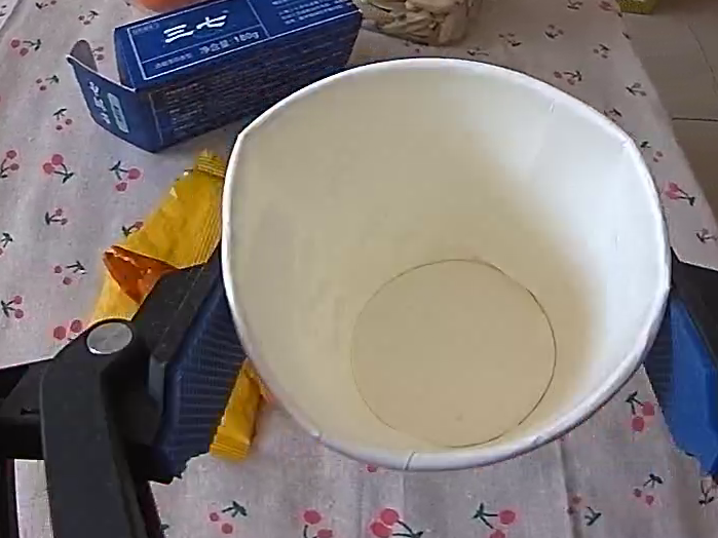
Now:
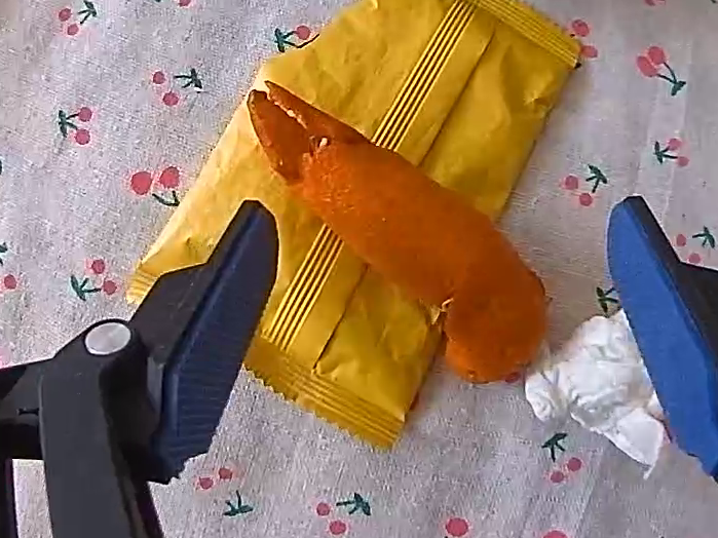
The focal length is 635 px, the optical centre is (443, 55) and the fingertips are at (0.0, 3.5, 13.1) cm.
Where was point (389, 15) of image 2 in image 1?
[186, 202]
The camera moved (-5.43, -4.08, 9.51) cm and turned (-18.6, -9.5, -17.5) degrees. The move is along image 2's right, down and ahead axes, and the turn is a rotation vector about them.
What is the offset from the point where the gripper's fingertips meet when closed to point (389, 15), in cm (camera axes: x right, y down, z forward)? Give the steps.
In image 1: (186, 202)
Lens distortion: too large to triangulate
Depth ≈ 17.5 cm
Right of the camera = (x - centre x) × depth / focal length = (389 - 443) × 17.5 / 635 = -1.5 cm
Down from the camera = (y - centre y) × depth / focal length = (15 - 55) × 17.5 / 635 = -1.1 cm
From the fingertips = (right, down, depth) - fingertips = (-1.5, -1.1, 17.5) - (0.0, 3.5, 13.1) = (-1.5, -4.6, 4.4) cm
Is that point where the fingertips would close? no
